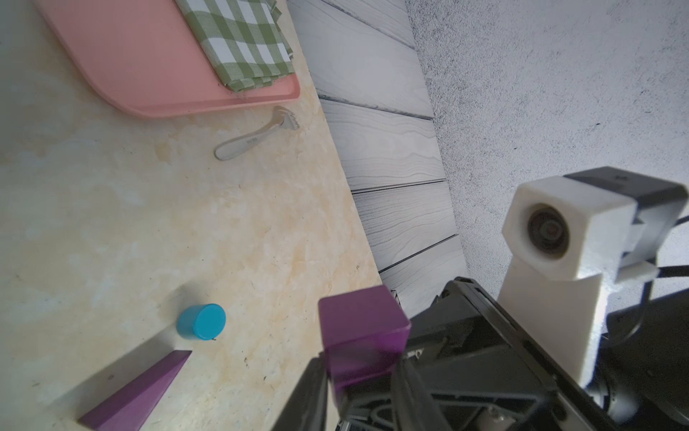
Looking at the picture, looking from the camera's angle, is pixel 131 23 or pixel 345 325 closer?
pixel 345 325

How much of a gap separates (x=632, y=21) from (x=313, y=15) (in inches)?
21.52

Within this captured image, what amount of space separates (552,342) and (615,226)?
60 mm

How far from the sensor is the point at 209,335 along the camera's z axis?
0.212 meters

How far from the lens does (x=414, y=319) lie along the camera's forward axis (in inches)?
4.83

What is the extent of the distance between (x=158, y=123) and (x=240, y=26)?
185 millimetres

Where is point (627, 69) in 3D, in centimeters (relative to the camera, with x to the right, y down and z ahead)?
(46.0, -25.3, 40.6)

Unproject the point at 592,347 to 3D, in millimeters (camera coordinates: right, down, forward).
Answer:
(94, 43, 94)

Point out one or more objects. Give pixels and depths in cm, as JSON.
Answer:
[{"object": "fork", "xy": [257, 137], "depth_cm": 34.1}]

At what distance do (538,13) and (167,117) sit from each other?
23.10 inches

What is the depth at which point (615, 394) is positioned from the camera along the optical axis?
4.97 inches

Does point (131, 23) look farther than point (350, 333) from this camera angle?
Yes

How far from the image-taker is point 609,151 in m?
0.451

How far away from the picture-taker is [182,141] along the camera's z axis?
249 millimetres

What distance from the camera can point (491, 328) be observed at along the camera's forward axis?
11.8 cm

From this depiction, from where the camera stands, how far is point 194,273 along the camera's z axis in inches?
9.38

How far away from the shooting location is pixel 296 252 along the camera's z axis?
0.376 meters

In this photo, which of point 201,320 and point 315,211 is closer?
point 201,320
